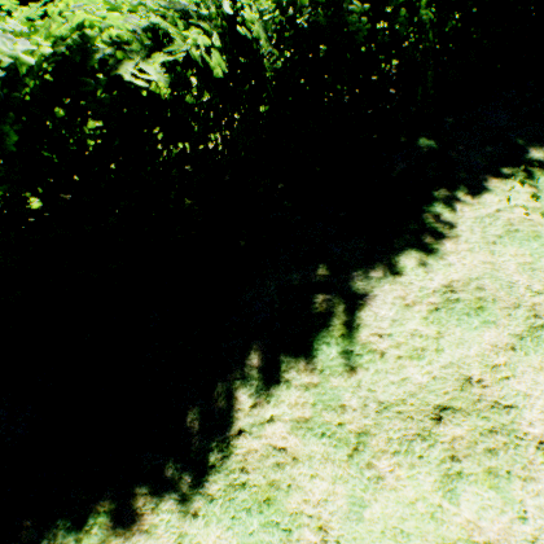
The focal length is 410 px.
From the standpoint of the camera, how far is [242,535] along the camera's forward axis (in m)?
2.82

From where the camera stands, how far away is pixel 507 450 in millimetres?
3258

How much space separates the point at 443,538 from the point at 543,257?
3.06m

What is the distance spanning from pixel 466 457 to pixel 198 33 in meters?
3.87

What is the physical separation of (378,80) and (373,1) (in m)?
1.08

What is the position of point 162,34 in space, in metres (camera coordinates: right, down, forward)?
(-0.95, -2.05, 3.49)

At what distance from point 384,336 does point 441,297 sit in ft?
2.41

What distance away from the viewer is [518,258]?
4555 millimetres

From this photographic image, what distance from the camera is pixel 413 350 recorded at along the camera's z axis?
3780mm

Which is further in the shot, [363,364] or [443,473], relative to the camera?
[363,364]

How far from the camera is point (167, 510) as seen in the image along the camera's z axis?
2.87m

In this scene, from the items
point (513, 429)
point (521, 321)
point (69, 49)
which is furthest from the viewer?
point (521, 321)

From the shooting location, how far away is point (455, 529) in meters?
2.94

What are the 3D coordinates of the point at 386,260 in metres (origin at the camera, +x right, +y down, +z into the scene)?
(1.19, -0.12, 4.49)

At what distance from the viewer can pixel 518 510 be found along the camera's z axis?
300cm

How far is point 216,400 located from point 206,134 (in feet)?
8.43

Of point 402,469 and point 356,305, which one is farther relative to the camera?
point 356,305

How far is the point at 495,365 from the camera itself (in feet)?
12.1

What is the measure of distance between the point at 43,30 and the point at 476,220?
4.66 meters

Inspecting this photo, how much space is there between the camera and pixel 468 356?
372 cm

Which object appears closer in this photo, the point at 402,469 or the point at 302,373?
the point at 402,469

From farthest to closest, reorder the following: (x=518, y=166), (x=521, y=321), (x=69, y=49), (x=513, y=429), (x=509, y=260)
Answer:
(x=518, y=166), (x=509, y=260), (x=521, y=321), (x=513, y=429), (x=69, y=49)

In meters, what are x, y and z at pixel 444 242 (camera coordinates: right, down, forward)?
(1.87, -0.32, 4.72)
